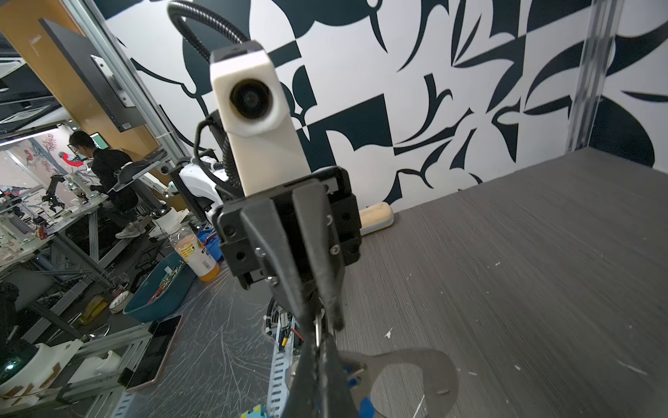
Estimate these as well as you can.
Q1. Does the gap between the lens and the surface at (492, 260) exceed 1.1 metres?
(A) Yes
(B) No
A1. (B) No

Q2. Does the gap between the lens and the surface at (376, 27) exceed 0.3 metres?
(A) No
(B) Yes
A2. (B) Yes

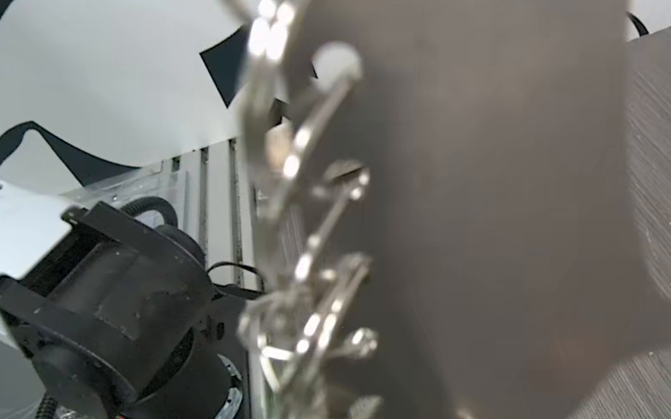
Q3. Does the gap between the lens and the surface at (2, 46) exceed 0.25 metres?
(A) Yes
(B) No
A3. (A) Yes

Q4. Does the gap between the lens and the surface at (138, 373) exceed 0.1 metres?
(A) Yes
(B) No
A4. (A) Yes

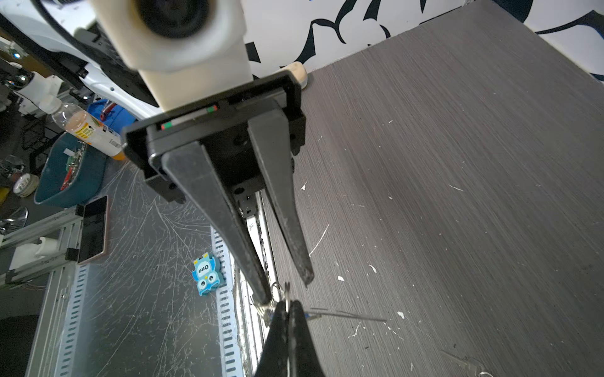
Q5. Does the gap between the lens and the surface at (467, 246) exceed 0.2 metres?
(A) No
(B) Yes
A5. (B) Yes

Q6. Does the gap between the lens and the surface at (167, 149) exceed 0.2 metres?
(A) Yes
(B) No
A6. (B) No

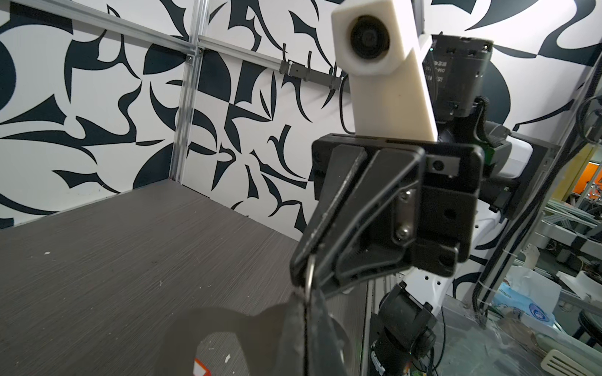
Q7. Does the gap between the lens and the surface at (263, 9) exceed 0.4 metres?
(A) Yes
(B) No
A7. (A) Yes

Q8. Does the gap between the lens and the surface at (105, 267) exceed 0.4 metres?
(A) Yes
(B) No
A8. (A) Yes

